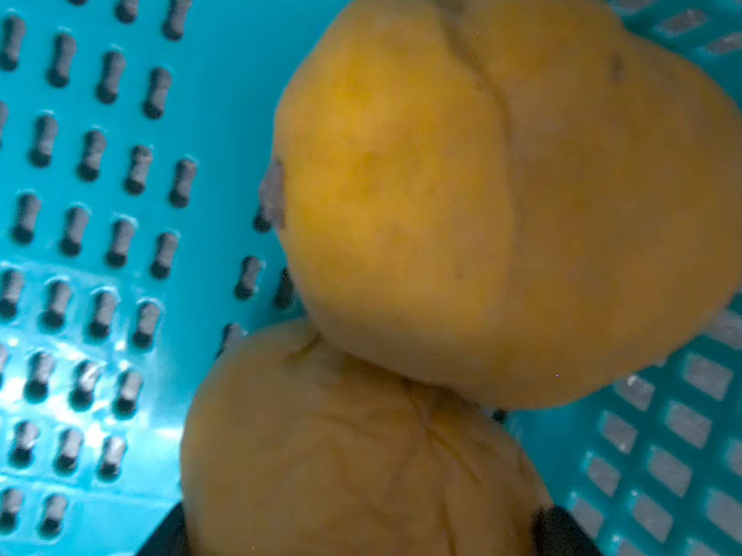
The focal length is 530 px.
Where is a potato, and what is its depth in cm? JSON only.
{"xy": [363, 497], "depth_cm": 7.2}
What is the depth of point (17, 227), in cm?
10.6
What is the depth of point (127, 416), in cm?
11.7
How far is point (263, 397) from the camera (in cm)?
8.1
